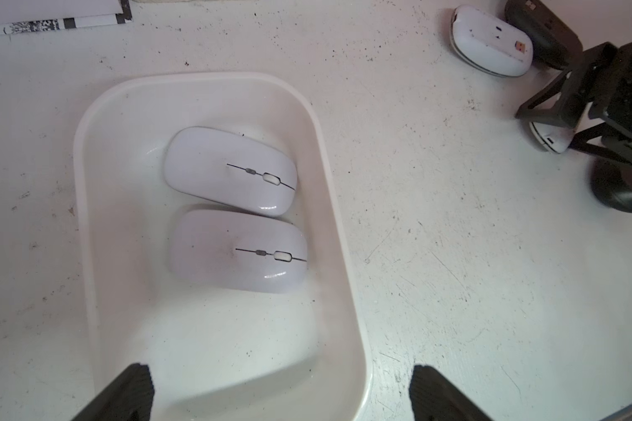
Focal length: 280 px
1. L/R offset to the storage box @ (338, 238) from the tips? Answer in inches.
right by 1.3 inches
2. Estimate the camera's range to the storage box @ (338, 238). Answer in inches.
7.7 inches
